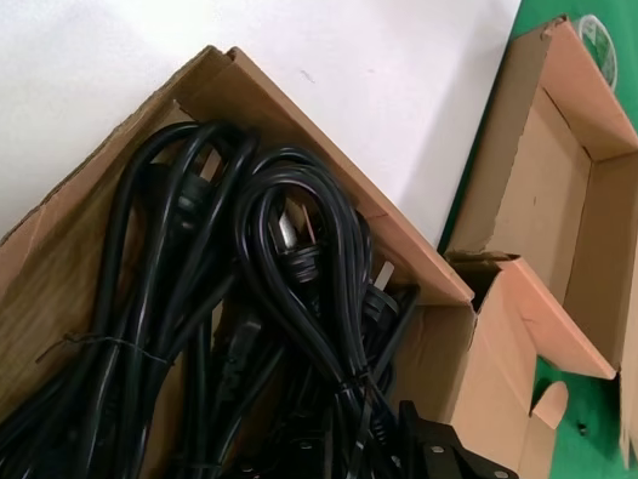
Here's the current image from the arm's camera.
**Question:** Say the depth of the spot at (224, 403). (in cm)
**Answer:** Around 20.8 cm.

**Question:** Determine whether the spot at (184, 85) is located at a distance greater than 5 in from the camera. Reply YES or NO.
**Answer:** YES.

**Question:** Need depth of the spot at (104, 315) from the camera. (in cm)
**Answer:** Around 18.5 cm.

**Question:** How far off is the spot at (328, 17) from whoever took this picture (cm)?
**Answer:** Around 29.0 cm.

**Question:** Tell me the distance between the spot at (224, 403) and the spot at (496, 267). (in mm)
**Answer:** Around 186 mm.

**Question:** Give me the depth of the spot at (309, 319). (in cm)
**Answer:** Around 18.1 cm.

